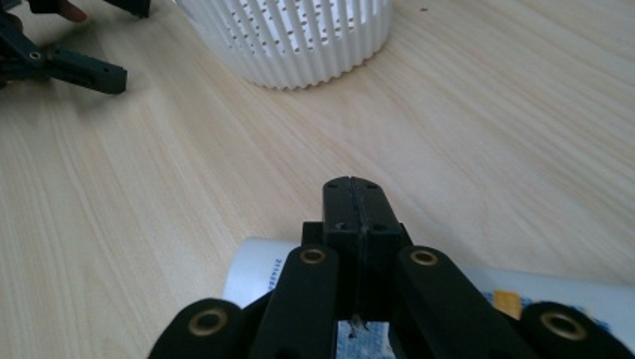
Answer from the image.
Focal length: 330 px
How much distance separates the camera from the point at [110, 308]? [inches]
6.6 inches
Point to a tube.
[258, 272]
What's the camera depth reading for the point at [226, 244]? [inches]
6.7 inches
